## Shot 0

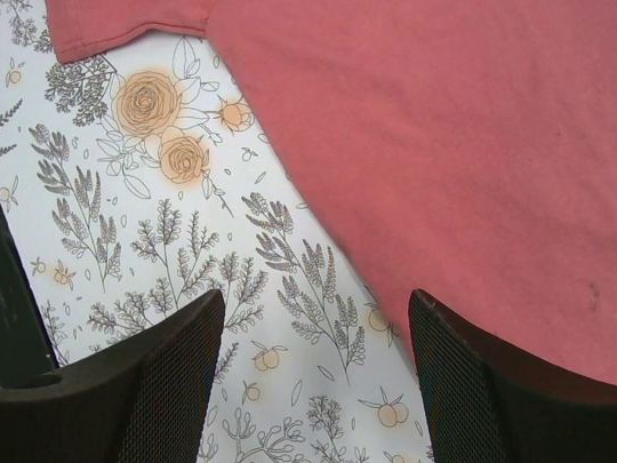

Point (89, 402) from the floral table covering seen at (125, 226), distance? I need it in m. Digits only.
0.206
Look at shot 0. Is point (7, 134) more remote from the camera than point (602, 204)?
yes
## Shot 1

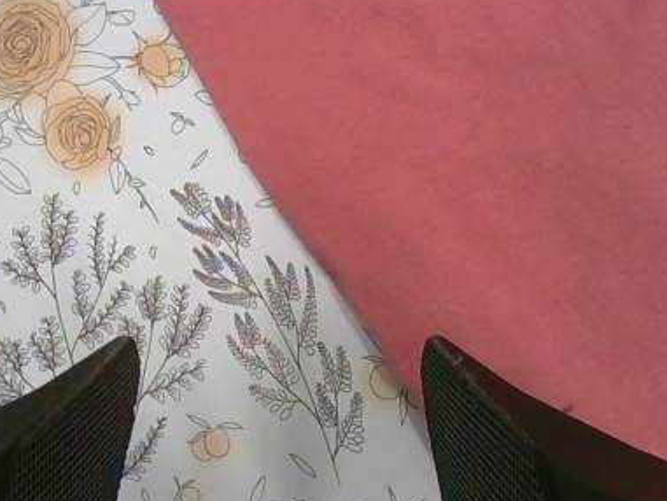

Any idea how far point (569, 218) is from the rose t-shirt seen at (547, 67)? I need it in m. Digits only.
0.049
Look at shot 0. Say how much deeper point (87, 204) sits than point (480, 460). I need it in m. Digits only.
0.180
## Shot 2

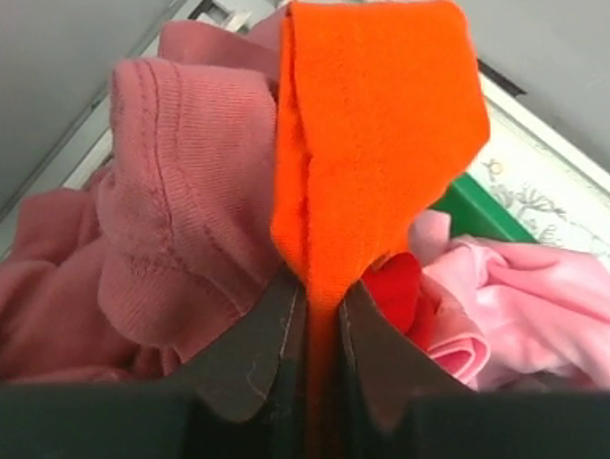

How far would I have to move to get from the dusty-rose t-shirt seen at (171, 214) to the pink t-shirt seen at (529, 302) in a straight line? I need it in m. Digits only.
0.196
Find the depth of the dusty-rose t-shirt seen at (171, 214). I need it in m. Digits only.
0.139
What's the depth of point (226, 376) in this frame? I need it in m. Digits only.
0.083
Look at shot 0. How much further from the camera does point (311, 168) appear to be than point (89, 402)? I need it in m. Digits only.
0.173
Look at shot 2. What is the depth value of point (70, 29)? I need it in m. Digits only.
0.265
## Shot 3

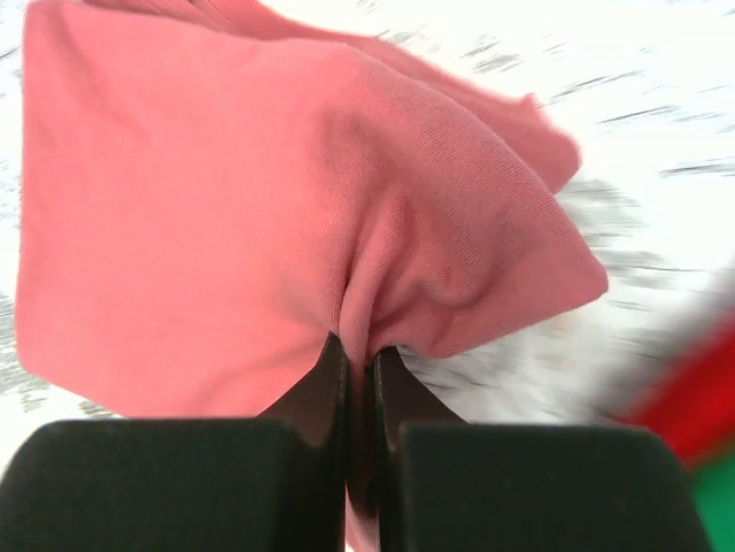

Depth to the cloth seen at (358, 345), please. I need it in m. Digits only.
0.120
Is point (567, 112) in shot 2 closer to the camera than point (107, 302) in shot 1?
no
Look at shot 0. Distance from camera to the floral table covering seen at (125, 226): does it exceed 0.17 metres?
yes
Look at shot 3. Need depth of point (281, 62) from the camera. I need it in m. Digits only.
0.146
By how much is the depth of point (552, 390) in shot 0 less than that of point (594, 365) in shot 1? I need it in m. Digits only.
0.146
